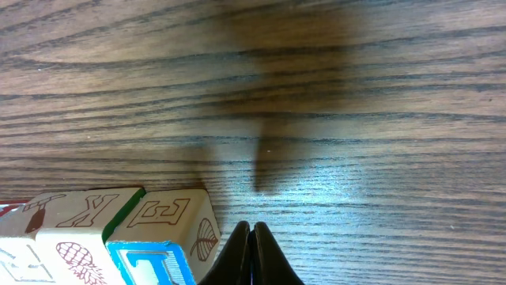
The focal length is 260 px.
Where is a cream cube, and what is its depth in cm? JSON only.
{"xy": [162, 242], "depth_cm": 8.6}
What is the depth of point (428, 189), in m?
0.096
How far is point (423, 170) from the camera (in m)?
0.093
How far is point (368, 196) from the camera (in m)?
0.101
